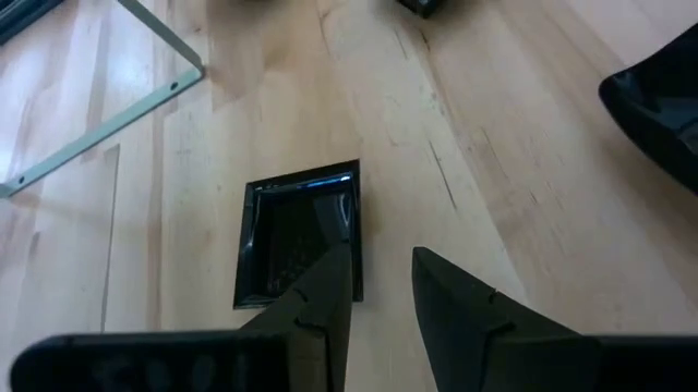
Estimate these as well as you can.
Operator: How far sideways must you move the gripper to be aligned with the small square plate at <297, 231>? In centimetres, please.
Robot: 3.6 cm left to line up with the small square plate at <297, 231>.
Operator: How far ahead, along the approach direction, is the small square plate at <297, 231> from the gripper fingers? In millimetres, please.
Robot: 56 mm from the fingertips.
